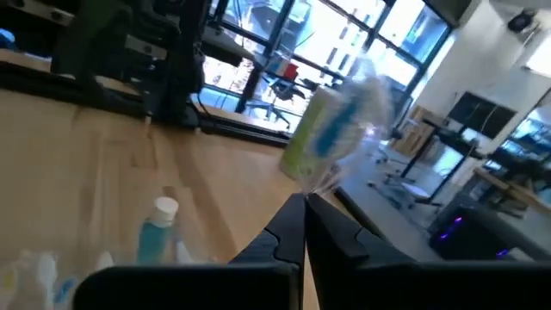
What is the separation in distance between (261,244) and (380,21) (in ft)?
14.687

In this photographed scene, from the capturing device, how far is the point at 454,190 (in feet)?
10.168

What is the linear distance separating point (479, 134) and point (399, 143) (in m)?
1.268

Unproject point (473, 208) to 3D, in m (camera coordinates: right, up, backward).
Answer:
(1.721, -0.479, -2.466)

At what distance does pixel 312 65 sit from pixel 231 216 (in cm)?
377.7

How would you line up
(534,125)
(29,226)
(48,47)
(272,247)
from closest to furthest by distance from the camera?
(272,247) → (48,47) → (29,226) → (534,125)

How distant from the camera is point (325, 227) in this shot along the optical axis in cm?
7.5

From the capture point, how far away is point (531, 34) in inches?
152.49

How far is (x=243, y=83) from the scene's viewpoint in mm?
3133

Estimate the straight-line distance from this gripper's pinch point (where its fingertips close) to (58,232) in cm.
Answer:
31.0

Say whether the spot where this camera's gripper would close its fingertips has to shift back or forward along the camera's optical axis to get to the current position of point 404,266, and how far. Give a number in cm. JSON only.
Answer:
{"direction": "back", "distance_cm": 7.1}

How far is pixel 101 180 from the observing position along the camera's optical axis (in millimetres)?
379

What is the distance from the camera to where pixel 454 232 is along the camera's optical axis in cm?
251.1

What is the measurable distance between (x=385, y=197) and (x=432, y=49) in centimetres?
255.9

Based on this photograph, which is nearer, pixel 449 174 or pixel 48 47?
pixel 48 47

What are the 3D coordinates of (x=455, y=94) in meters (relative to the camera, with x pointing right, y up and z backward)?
(2.621, 0.915, -4.169)

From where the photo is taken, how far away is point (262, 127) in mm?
806

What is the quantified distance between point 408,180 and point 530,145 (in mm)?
1960

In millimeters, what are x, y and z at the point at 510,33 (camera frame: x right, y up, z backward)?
(3254, 1731, -3923)

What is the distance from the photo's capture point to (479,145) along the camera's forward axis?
290.5 cm

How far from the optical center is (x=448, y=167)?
11.035 ft

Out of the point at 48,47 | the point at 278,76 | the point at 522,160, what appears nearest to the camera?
the point at 48,47

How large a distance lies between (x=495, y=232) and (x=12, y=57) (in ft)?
9.719

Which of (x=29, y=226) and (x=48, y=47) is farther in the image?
(x=29, y=226)

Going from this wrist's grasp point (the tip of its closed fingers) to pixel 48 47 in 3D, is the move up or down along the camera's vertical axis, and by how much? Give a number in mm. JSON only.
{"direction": "up", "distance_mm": 103}

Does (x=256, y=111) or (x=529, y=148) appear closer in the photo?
(x=256, y=111)

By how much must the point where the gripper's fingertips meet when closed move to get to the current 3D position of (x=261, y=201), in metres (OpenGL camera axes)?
(-0.046, -0.067, -0.400)
